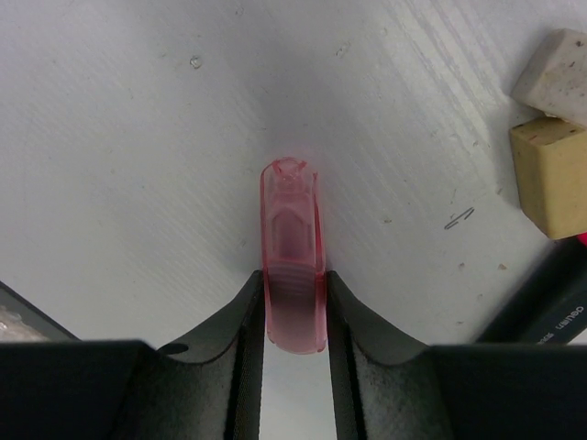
To drag the small tan block at <548, 146> away from the translucent pink eraser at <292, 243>, should I pull it rightward in the picture?
yes

If a sideways scanning beam hits the translucent pink eraser after the small tan block at <548, 146>, is it travelling toward the left or right?
left

Reading the photo as a north-up map, which of the translucent pink eraser or the small tan block at <548, 146> would you reach first when walking in from its northern edge?
the small tan block

